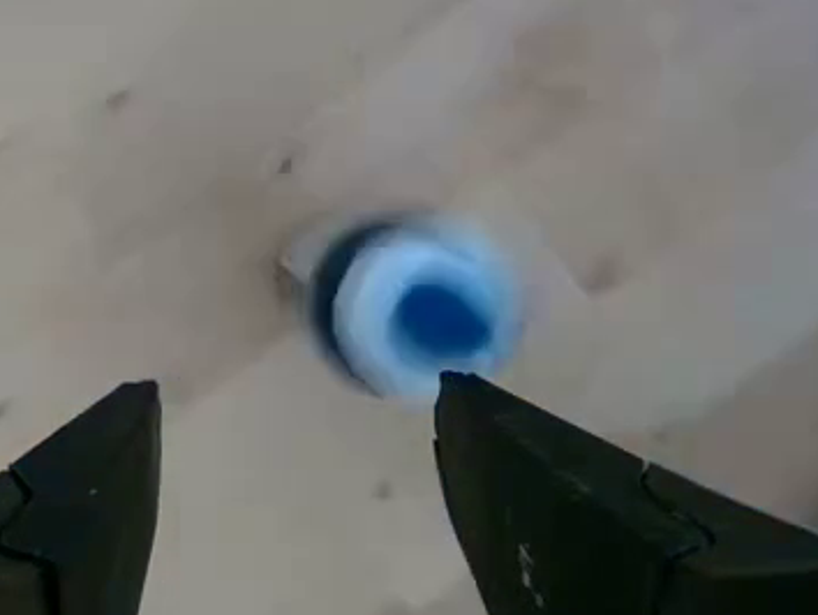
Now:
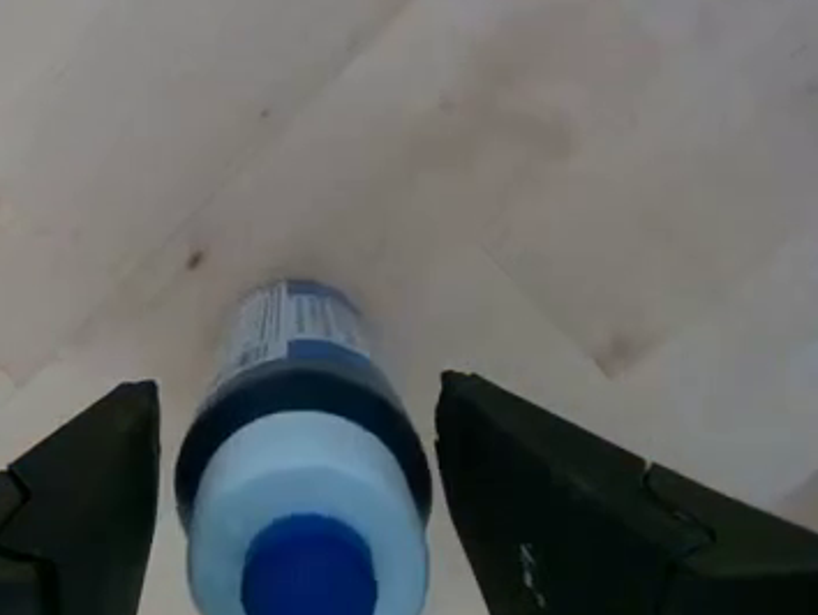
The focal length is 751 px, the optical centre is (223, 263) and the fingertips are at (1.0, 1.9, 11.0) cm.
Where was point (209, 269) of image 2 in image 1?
[294, 177]
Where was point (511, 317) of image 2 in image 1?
[521, 244]
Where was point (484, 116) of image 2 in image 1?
[521, 85]
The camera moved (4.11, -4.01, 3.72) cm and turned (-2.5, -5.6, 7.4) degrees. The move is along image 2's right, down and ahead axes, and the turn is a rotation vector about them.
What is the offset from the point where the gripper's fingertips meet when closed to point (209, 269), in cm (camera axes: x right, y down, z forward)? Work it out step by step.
Same point in image 1: (294, 177)
Lens distortion: small
With the camera's turn undone = (294, 177) rotated by (2.5, 5.6, -7.4) degrees = (355, 129)
Disparity in x = 355 − 209 = 146 px
Pixels from centre = 355 − 223 = 132 px
Depth = (focal length × move right − pixels from centre × move ahead) ÷ disparity = (751 × 4.11 − 132 × 3.72) ÷ 146 = (3086.61 − 491.04) ÷ 146 = 2595.57 ÷ 146 = 17.8 cm
Right of the camera = (x − centre x) × depth ÷ focal length = (209 − 223) × 17.8 ÷ 751 = -0.3 cm
Down from the camera = (y − centre y) × depth ÷ focal length = (269 − 263) × 17.8 ÷ 751 = 0.1 cm
Offset = (right, down, depth) − fingertips = (-0.3, 0.1, 17.8) − (1.0, 1.9, 11.0) = (-1.3, -1.8, 6.8) cm
Between the fingers? no
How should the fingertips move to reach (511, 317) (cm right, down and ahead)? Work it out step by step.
Same point in image 1: (521, 244)
Lens distortion: small
With the camera's turn undone = (521, 244) rotated by (2.5, 5.6, -7.4) degrees = (603, 165)
Disparity in y = 165 − 317 = -152 px
Pixels from centre = 165 − 263 = -98 px
Depth = (focal length × move down − pixels from centre × move ahead) ÷ disparity = (751 × (-4.01) − (-98) × 3.72) ÷ (-152) = (-3011.51 − (-364.56)) ÷ (-152) = -2646.95 ÷ (-152) = 17.4 cm
Right of the camera = (x − centre x) × depth ÷ focal length = (511 − 223) × 17.4 ÷ 751 = 6.7 cm
Down from the camera = (y − centre y) × depth ÷ focal length = (317 − 263) × 17.4 ÷ 751 = 1.3 cm
Offset = (right, down, depth) − fingertips = (6.7, 1.3, 17.4) − (1.0, 1.9, 11.0) = (5.7, -0.6, 6.4) cm
Between the fingers? no
